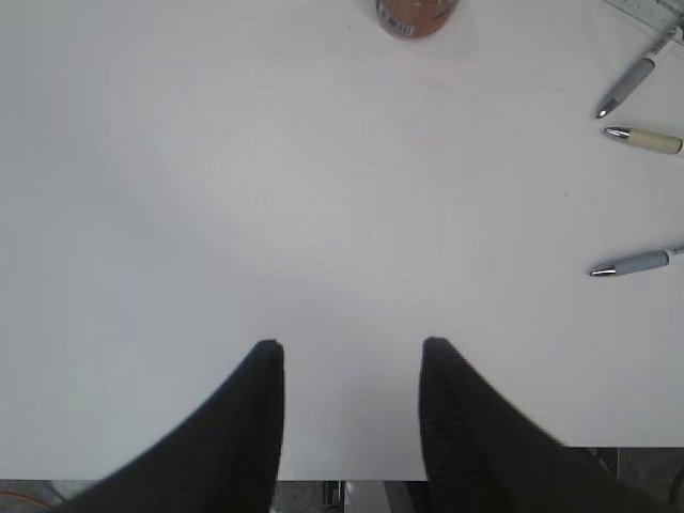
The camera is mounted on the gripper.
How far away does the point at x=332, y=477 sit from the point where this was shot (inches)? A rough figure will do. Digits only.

15

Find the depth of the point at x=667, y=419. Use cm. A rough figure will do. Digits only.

39

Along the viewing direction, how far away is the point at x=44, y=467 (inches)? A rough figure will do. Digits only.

15

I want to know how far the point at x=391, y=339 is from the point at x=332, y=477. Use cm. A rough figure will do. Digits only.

11

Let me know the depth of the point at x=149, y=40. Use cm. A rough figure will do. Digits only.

38

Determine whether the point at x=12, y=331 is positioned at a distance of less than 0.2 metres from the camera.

no

